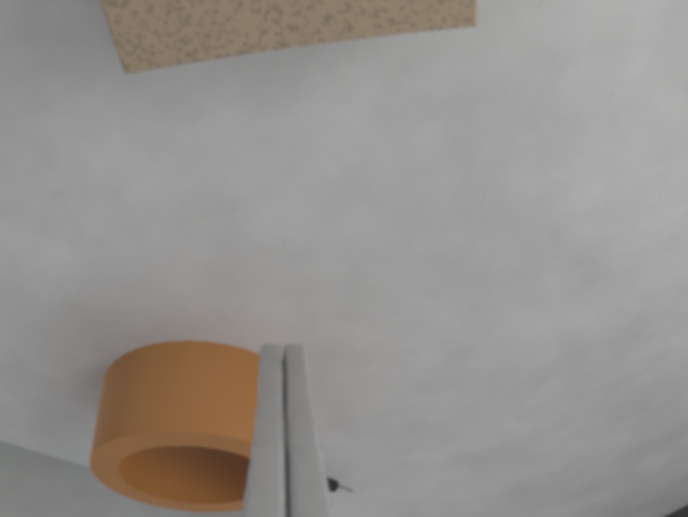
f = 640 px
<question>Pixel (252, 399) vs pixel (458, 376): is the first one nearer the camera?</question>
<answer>Yes.</answer>
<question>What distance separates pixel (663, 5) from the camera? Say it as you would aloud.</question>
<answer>Seven inches.</answer>
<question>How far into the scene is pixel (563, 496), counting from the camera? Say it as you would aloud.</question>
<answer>Twenty inches.</answer>
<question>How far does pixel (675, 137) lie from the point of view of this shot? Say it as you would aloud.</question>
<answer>Nine inches.</answer>
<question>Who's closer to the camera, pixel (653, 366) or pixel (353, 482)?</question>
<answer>Pixel (653, 366).</answer>
